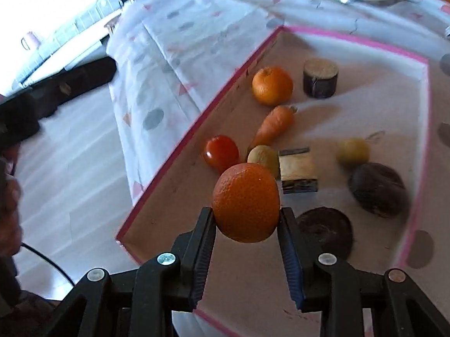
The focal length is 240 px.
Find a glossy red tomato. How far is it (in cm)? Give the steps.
Pixel: (221, 153)
Edges: (205, 161), (236, 144)
Size in pixels = √((236 − 205)² + (161 − 144)²) = 35 px
True size ≈ 2.9 cm
Distance = focal length × true size ÷ size in pixels = 240 × 2.9 ÷ 35 = 19.9 cm
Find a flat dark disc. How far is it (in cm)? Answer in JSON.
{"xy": [328, 229], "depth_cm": 13.9}
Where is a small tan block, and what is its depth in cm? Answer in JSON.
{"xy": [297, 171], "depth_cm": 16.1}
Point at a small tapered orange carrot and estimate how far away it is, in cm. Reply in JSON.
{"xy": [273, 124], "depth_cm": 20.1}
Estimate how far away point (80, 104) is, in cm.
138.5
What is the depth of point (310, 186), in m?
0.160
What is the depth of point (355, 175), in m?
0.151
